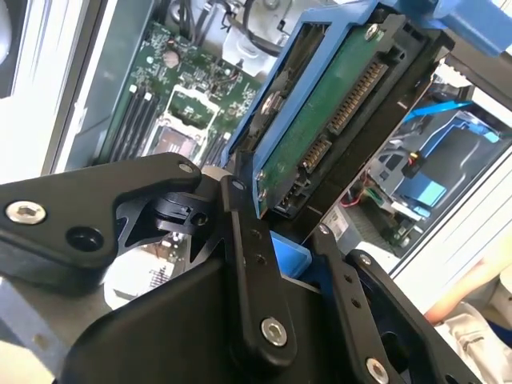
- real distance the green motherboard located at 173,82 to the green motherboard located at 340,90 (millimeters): 369
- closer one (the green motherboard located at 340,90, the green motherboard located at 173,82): green motherboard located at 340,90
